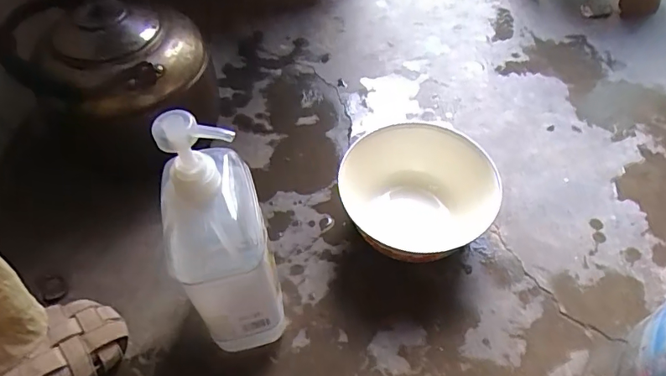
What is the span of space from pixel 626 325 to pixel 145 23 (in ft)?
2.07

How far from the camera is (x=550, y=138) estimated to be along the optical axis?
68.1 centimetres

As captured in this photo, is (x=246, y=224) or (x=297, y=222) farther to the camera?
(x=297, y=222)

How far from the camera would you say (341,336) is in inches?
20.33

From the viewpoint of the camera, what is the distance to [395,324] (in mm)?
526

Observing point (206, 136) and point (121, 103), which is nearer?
point (206, 136)

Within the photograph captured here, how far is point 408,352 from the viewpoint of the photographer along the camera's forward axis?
50.9 cm

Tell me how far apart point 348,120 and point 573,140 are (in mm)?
324

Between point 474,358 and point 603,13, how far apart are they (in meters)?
0.69

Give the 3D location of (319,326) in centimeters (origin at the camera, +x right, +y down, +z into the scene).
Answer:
(-1.6, 15.3, 52.3)

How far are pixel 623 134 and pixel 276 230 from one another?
1.690ft

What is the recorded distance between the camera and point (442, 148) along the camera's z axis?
59.4 cm

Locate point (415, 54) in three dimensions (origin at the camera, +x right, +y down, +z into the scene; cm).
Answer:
(13.6, -22.1, 79.0)

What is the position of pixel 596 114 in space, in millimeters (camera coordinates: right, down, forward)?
(391, -109, 708)

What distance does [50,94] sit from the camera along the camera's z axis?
52.0 centimetres

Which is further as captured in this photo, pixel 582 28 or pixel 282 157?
pixel 582 28

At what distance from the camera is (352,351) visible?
1.672ft

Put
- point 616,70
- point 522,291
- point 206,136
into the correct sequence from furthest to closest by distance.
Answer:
point 616,70, point 522,291, point 206,136

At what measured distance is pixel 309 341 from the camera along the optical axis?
515 millimetres

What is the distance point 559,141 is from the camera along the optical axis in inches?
26.71

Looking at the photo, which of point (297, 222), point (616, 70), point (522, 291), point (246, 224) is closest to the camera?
point (246, 224)

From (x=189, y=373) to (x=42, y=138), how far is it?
1.352 feet

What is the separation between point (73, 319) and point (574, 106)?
72.5cm
